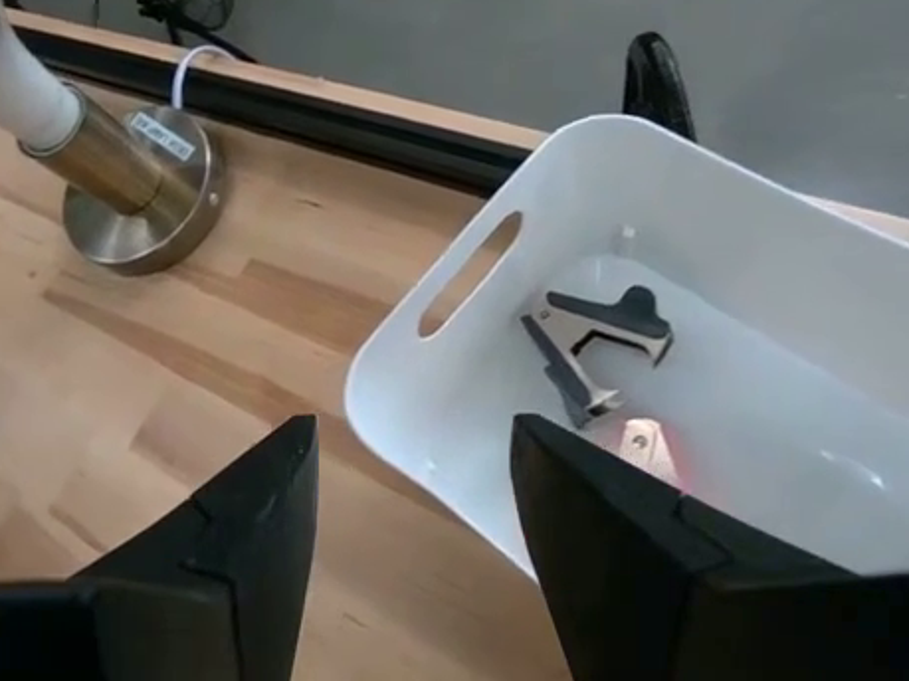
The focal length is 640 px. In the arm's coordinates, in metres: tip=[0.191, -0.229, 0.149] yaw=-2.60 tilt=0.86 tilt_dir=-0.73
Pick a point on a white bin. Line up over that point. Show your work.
White bin: at (747, 232)
Where the gripper would land: (527, 547)
Offset right in the image ~ 0.087 m
Offset up in the image ~ 0.086 m
Image right, in the arm's axes = (cos(yaw), sin(yaw)) = (cos(-2.60), sin(-2.60)) = (-0.857, -0.516)
Image up, in the arm's axes = (-sin(yaw), cos(yaw)) = (0.516, -0.857)
Move = offset right * image right + offset up * image up = 0.087 * (-0.857, -0.516) + 0.086 * (0.516, -0.857) = (-0.030, -0.119) m
Target = tip + move = (0.191, -0.229) + (-0.030, -0.119) = (0.161, -0.348) m
Length of the move = sqrt((-0.030)**2 + (-0.119)**2) = 0.123 m
Already lined up (within 0.02 m)? 0.123 >= 0.02, so no
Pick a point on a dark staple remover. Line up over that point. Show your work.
Dark staple remover: at (632, 313)
Where the gripper would land: (527, 547)
Offset right in the image ~ 0.050 m
Offset up in the image ~ 0.076 m
Image right, in the arm's axes = (cos(yaw), sin(yaw)) = (cos(-2.60), sin(-2.60)) = (-0.857, -0.516)
Image up, in the arm's axes = (-sin(yaw), cos(yaw)) = (0.516, -0.857)
Move = offset right * image right + offset up * image up = 0.050 * (-0.857, -0.516) + 0.076 * (0.516, -0.857) = (-0.004, -0.091) m
Target = tip + move = (0.191, -0.229) + (-0.004, -0.091) = (0.187, -0.320) m
Length of the move = sqrt((-0.004)**2 + (-0.091)**2) = 0.091 m
Already lined up (within 0.02 m)? 0.091 >= 0.02, so no
